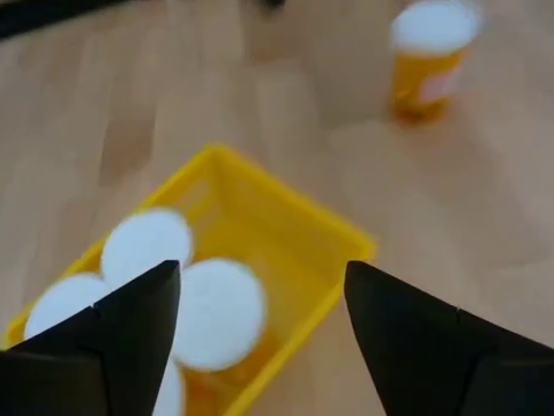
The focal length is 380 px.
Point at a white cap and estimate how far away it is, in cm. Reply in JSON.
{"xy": [222, 311], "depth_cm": 14.7}
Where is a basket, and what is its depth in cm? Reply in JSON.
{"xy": [257, 225], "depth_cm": 23.6}
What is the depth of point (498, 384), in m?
0.05
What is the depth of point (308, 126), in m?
0.28
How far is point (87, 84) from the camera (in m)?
0.40
